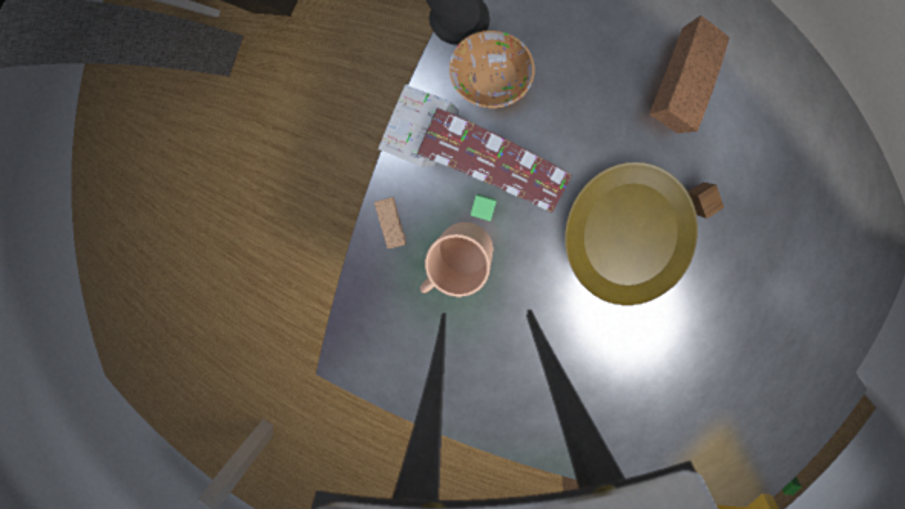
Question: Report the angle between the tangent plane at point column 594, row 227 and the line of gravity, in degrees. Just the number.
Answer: 90

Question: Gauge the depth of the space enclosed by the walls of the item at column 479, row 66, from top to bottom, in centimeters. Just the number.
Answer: 3.9

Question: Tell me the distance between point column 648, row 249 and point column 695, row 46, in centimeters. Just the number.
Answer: 32.8

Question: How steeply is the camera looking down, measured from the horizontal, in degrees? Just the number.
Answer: 71

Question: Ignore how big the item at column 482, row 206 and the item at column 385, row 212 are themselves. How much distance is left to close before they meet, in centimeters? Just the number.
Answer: 11.7

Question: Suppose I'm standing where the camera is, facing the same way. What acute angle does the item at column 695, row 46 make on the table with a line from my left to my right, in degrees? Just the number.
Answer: 67

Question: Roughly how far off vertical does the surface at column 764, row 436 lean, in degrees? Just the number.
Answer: 90

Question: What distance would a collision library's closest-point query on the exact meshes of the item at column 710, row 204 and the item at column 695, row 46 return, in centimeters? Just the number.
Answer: 9.1

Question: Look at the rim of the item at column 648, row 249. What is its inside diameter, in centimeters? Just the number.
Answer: 22.9

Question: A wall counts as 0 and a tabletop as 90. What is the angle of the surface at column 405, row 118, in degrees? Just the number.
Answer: 90

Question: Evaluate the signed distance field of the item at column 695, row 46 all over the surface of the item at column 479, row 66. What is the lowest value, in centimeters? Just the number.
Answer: 18.6

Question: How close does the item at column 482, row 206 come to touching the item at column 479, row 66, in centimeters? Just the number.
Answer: 12.6

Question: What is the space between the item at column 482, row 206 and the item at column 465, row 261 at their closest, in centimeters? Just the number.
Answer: 1.7

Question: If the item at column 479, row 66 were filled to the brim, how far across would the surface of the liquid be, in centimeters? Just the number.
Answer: 11.0

